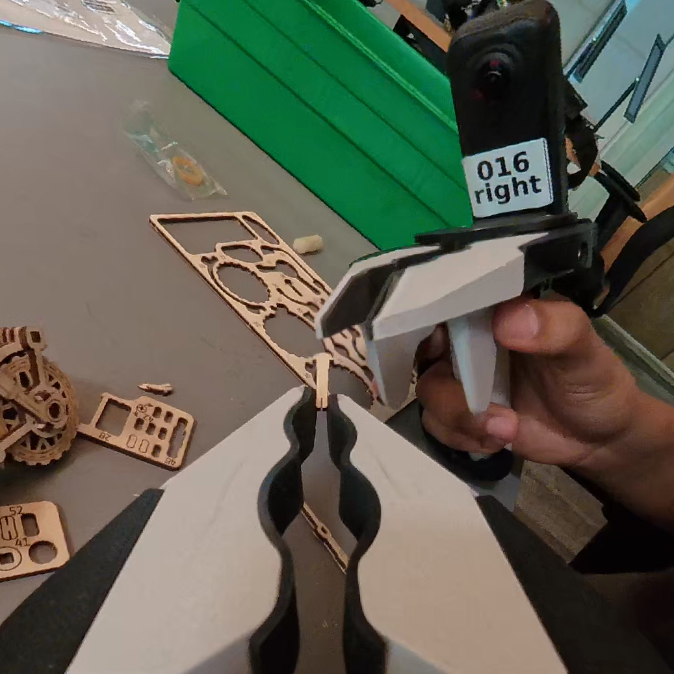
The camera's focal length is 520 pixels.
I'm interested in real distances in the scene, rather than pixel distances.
what is distance between the point at (271, 100) and the point at (317, 429) ~301 mm.
I need to know which of the point at (271, 100) and the point at (270, 445) is farther from the camera. The point at (271, 100).
What is the depth value of the point at (317, 429)? ~244 mm.
Straight-line distance, the point at (151, 170) to the point at (270, 445)? ~282 mm.
does the point at (304, 208) sit further than 900 mm away from the lens
Yes or no? No.
Estimate depth: the point at (281, 616). ~66 mm.
Which one's nearer, the point at (151, 170) or the point at (147, 531)? The point at (147, 531).
